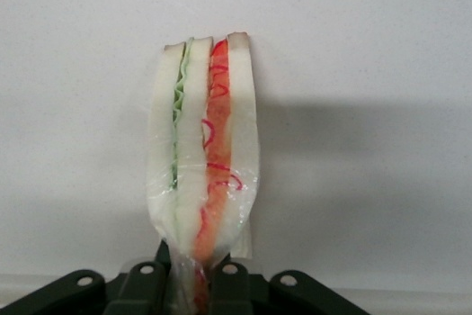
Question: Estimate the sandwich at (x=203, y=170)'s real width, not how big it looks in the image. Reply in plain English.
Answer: Something like 4.7 centimetres.

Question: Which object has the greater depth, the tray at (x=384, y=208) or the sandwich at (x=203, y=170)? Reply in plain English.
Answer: It would be the tray.

